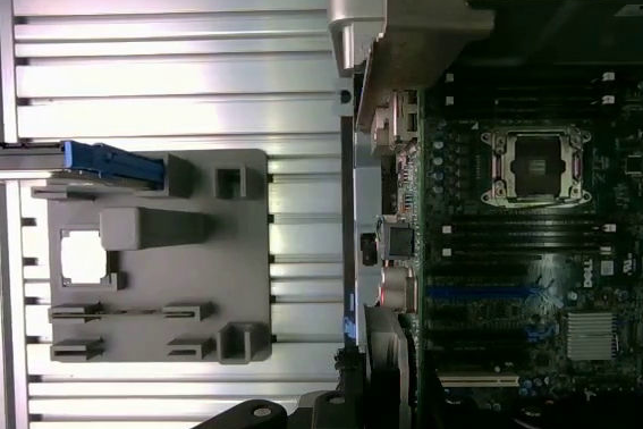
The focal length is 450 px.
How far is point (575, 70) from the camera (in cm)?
40.7
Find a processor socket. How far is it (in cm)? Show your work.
Pixel: (538, 167)
Edges: (492, 168), (581, 166)
Apparent size = sqrt((581 - 492)^2 + (168 - 166)^2) = 89 px
Physical size: about 8.3 cm
Depth = focal length * physical size / apparent size = 450 * 8.3 / 89 = 42.0 cm
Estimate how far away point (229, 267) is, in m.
0.437
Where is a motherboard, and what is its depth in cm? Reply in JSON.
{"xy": [542, 199], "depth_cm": 41.3}
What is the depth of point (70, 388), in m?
0.453
